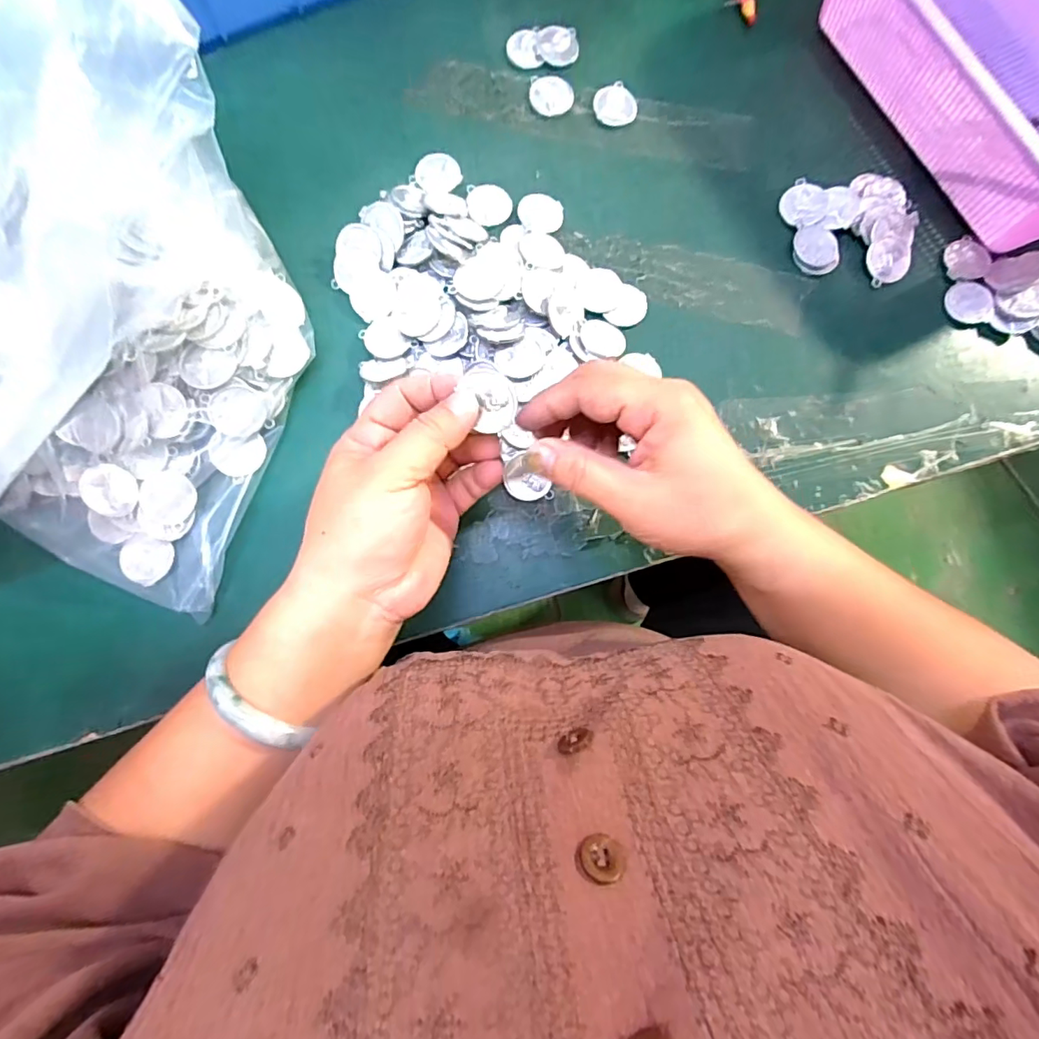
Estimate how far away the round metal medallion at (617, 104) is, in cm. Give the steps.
Endpoints: (615, 82), (615, 128)
True size ≈ 3.2 cm
Apparent size = 128 - 82 = 46 px
Focal length ≈ 530 px
Depth = focal length * true size / apparent size = 530 * 3.2 / 46 = 36.9 cm
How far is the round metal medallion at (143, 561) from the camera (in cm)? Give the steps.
Endpoints: (118, 561), (174, 561)
True size ≈ 3.2 cm
Apparent size = 174 - 118 = 56 px
Depth = focal length * true size / apparent size = 530 * 3.2 / 56 = 30.3 cm
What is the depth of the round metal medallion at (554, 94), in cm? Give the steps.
Endpoints: (528, 96), (574, 96)
True size ≈ 3.2 cm
Apparent size = 574 - 528 = 46 px
Depth = focal length * true size / apparent size = 530 * 3.2 / 46 = 36.9 cm
